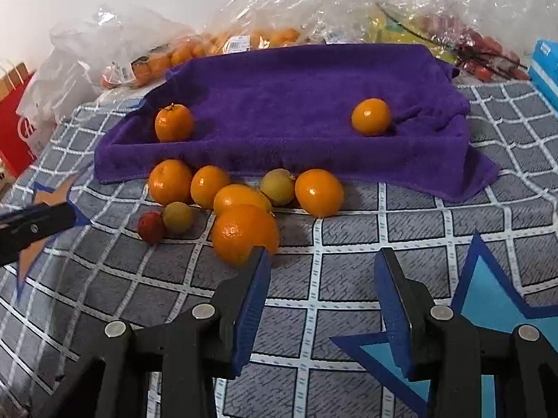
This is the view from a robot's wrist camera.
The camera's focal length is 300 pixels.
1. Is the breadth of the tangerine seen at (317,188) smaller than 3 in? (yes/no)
Yes.
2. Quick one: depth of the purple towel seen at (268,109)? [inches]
About 12.5 in.
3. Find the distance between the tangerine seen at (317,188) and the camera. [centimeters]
About 20.0 cm.
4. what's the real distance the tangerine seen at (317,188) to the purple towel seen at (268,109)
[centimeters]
About 15.3 cm.
